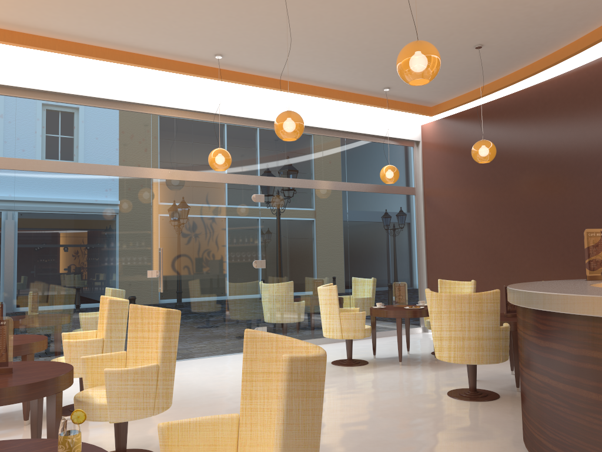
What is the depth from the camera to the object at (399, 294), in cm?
699.5
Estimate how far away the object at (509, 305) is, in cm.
550.6
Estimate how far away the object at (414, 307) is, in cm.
672.4
